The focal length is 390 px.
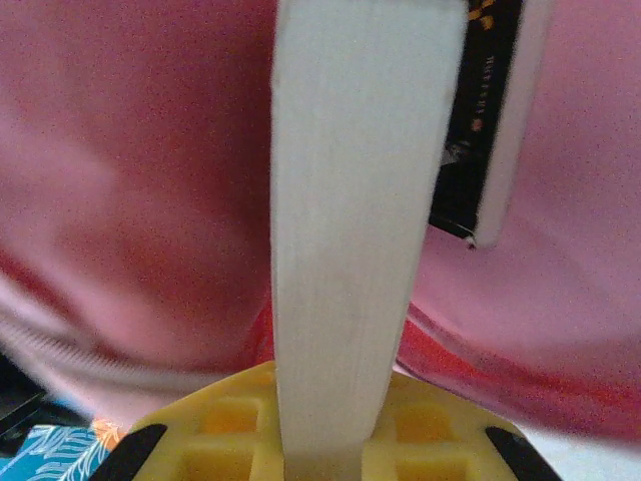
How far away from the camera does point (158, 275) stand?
0.127m

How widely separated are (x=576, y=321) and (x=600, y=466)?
0.092 meters

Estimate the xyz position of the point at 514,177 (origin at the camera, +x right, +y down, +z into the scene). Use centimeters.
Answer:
(7.2, -2.3, 14.4)

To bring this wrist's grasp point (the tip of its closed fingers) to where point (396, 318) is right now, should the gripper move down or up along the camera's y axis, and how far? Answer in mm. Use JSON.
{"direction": "up", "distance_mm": 23}

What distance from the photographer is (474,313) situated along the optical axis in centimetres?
17.6

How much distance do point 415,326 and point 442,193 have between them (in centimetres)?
7.4

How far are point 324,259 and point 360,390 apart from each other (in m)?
0.021

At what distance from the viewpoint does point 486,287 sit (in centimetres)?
16.8

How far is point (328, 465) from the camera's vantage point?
0.198ft

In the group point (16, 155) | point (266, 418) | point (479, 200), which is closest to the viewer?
point (266, 418)

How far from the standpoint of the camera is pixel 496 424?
0.064 meters

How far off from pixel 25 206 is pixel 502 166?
6.14 inches

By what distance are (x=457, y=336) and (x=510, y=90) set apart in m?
0.112

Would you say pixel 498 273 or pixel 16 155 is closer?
pixel 16 155

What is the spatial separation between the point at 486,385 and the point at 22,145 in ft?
0.634

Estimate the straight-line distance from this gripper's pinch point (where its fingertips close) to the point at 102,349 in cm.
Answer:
8.2

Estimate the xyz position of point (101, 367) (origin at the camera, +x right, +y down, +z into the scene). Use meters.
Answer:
(-0.073, 0.042, 0.131)

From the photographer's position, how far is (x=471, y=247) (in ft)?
0.550

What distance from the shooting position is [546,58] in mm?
119

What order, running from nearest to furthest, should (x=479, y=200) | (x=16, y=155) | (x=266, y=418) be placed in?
(x=266, y=418), (x=16, y=155), (x=479, y=200)

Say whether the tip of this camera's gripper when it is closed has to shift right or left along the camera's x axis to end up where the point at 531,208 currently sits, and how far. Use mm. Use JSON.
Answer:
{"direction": "right", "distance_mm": 78}

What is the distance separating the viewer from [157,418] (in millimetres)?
65

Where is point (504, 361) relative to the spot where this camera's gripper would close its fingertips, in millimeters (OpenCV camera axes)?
(80, 19, 77)

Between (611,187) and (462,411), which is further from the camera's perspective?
(611,187)

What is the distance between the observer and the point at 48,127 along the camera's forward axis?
0.354 ft

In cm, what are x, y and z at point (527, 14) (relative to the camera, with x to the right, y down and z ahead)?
(6.3, -6.9, 11.8)

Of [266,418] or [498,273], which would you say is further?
[498,273]
